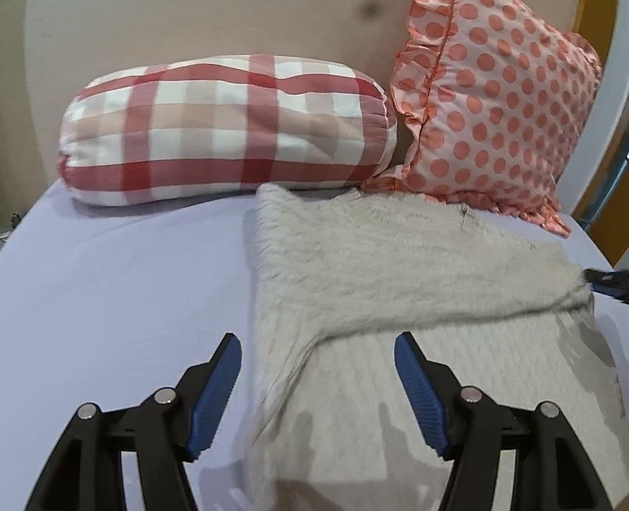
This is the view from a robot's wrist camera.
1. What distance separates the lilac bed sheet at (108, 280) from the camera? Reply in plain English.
I'd say 20.8 centimetres.
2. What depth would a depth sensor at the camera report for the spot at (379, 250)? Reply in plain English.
Approximately 29.2 centimetres.
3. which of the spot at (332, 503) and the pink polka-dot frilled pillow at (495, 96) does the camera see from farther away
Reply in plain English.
It would be the pink polka-dot frilled pillow at (495, 96).
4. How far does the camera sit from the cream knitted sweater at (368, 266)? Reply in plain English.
Approximately 27.6 centimetres.
